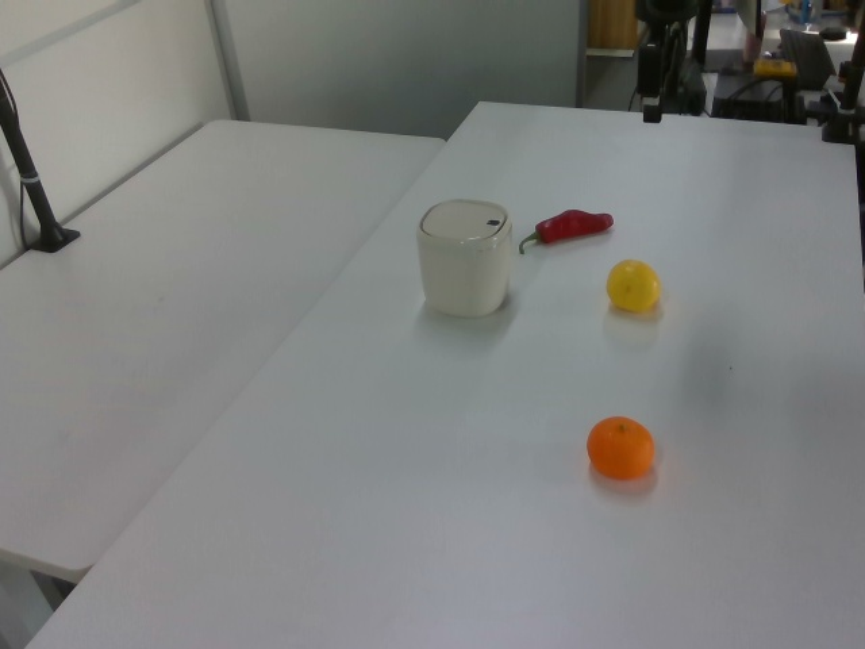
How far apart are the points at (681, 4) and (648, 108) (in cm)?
12.4
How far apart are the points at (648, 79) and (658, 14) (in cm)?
7.7
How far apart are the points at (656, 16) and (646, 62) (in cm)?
5.3
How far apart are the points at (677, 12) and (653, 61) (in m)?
0.060
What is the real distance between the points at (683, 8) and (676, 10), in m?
0.008
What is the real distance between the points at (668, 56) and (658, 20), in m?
0.046
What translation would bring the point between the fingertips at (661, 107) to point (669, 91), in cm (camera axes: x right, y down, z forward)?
1.7, -2.7, 2.3
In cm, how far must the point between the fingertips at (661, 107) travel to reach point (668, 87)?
4.1
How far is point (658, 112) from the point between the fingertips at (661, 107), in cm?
4.8
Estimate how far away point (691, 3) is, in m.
0.949
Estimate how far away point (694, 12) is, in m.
0.959
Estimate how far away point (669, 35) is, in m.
0.977
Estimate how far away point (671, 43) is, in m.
0.984
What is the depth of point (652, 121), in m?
1.026
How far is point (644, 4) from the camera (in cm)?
95.9
